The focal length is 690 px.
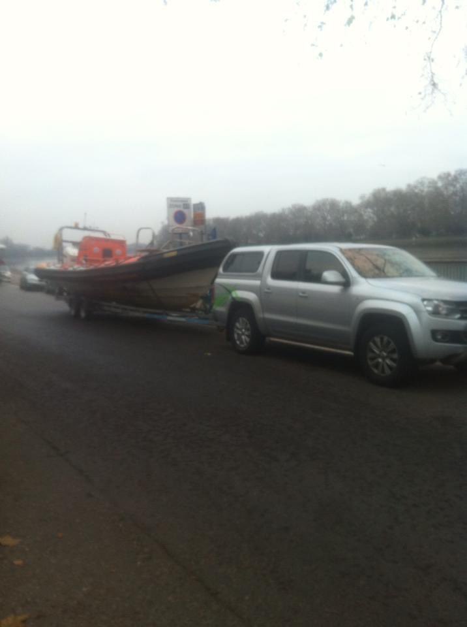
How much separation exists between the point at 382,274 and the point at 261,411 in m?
2.99

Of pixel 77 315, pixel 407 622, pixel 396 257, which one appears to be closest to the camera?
pixel 407 622

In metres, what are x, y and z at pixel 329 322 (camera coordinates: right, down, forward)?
(1.31, 0.13, 9.53)

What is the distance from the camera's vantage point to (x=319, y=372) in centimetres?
980

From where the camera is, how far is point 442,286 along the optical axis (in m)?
8.55

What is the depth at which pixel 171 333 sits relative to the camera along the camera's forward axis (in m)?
15.1

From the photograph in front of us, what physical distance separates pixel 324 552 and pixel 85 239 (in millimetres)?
16222

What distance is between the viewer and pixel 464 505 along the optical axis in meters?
4.73

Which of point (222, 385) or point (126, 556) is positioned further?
point (222, 385)

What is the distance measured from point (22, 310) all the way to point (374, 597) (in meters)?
19.0

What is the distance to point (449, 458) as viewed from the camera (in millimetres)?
5750

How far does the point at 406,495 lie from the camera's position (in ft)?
16.2

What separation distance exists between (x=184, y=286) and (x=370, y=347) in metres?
6.61

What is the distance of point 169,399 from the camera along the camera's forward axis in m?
8.16

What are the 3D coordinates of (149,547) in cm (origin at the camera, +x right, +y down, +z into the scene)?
(-51, 141, 417)

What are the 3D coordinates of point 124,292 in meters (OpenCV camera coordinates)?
(-2.48, -0.47, 15.71)

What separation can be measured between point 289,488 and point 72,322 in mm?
12940

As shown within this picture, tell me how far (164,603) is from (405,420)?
4.04 metres

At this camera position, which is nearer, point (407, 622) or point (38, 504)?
point (407, 622)

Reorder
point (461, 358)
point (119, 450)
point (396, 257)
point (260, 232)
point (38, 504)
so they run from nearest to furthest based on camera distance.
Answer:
point (38, 504), point (119, 450), point (461, 358), point (396, 257), point (260, 232)

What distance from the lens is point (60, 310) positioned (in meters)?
21.2

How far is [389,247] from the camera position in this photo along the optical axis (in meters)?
10.2

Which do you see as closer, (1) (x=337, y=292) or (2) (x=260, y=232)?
(1) (x=337, y=292)
